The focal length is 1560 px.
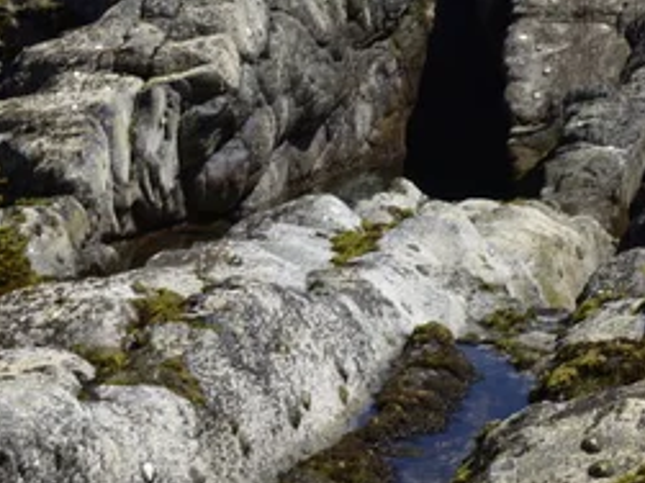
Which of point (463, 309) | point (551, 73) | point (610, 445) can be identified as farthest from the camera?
point (551, 73)

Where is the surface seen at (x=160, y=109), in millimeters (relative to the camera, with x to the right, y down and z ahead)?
(-4462, -3670, 43620)

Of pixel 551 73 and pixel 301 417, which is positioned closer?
pixel 301 417

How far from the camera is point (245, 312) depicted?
24.8 meters

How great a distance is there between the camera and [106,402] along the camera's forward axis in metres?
21.0

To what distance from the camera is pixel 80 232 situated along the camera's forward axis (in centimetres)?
3797

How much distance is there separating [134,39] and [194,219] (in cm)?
549

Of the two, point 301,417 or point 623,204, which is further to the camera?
point 623,204

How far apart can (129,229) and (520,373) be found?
54.6 ft

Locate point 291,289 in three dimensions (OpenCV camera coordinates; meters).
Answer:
(-0.51, 0.80, 26.75)

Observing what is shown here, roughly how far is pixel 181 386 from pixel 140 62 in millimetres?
23994

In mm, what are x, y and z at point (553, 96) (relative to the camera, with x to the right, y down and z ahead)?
(7707, -4837, 51601)

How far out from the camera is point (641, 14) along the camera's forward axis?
54303 millimetres

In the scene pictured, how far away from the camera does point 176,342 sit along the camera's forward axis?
23.4m

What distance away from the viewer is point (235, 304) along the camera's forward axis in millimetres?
24916

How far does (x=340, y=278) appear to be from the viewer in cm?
2874

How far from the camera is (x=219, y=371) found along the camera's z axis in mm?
23120

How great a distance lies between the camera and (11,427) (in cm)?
1886

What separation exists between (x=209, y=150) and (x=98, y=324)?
2190cm

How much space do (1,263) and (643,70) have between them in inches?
979

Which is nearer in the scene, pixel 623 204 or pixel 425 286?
pixel 425 286

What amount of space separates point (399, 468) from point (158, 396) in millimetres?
4385

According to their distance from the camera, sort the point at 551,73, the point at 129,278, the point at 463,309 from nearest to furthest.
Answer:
the point at 129,278
the point at 463,309
the point at 551,73
